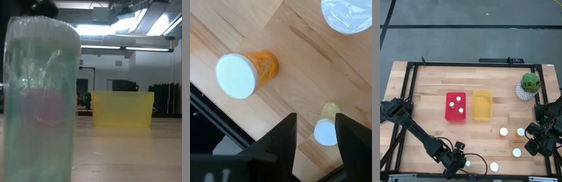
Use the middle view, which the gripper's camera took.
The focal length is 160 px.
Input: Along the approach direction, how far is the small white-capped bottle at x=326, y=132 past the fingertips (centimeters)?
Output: It's 3.6 cm.
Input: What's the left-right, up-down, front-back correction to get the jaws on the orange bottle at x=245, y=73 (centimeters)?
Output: Travel 6.3 cm left, 1.9 cm up and 4.9 cm forward.
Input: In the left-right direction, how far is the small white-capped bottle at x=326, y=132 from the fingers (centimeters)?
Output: Approximately 1.2 cm right.
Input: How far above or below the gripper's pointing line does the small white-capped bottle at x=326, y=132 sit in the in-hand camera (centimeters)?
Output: Moving 3.6 cm down aligns it.
